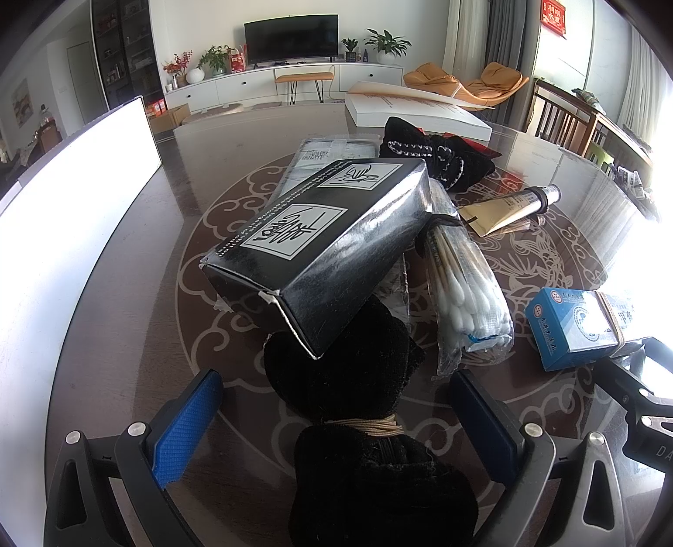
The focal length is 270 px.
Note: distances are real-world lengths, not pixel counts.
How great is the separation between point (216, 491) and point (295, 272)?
0.311 feet

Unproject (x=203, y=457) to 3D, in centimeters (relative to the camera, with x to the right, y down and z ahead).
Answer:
(-5.7, 7.6, 8.4)

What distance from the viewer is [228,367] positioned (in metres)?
0.111

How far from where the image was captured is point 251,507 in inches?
2.79

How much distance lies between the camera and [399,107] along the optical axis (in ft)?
1.093

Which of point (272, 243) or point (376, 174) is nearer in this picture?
point (272, 243)

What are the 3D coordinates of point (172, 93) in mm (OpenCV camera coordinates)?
(-1625, -1855, 1885)

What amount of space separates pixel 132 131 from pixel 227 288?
254mm

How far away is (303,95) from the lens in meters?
2.110

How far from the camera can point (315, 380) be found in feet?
0.312

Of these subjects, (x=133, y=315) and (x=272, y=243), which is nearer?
(x=272, y=243)

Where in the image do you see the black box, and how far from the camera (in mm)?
[324,250], 88 mm

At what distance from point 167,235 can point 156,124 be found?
8.780 feet

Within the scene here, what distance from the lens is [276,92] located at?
2.076m

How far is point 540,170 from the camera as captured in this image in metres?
0.297

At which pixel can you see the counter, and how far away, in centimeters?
(123,342), 11.6 centimeters

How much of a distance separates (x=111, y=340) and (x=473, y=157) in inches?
11.52

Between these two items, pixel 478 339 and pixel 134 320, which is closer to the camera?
pixel 478 339

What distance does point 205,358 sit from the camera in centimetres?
11.3
